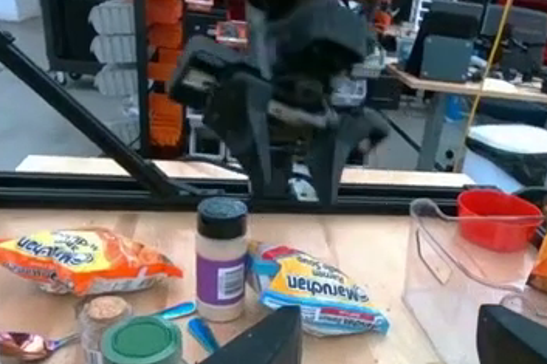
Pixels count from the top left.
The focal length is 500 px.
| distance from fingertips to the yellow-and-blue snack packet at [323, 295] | 34.2 centimetres |
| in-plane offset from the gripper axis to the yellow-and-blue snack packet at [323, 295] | 2.6 centimetres left, then 15.1 centimetres down |
